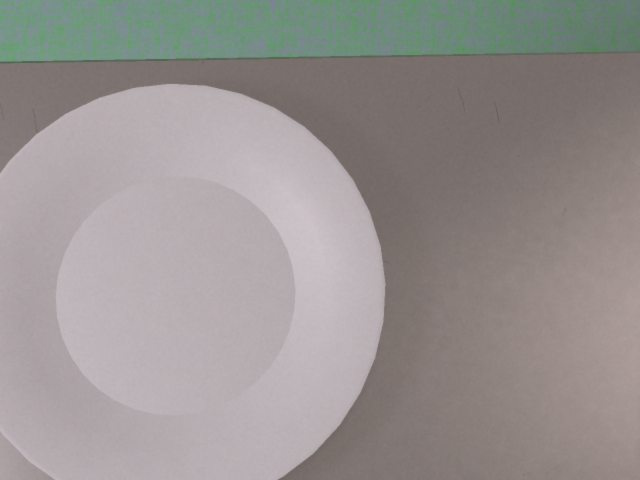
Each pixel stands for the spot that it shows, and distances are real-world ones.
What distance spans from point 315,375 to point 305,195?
11.1 cm

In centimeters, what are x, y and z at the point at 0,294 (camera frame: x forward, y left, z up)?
(62.3, 19.6, -3.3)

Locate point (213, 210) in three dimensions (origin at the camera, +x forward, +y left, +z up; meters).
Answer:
(0.641, 0.067, 0.019)

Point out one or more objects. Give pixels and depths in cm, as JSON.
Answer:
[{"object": "plate", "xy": [181, 290], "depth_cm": 63.3}]

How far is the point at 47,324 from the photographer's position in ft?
2.061

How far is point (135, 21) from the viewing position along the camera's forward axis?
1.662m

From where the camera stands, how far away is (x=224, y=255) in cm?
63.6

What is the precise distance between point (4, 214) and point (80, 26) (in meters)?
1.105

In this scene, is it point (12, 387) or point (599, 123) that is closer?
point (12, 387)

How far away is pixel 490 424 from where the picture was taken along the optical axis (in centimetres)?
62.2

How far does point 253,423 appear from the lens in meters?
0.613

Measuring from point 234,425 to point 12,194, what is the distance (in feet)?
0.647

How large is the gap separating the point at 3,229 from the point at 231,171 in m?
0.145

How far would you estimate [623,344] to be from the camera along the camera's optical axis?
62.9 centimetres

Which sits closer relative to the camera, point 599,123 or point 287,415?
point 287,415

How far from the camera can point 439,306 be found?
634 millimetres

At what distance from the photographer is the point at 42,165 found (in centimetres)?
63.2
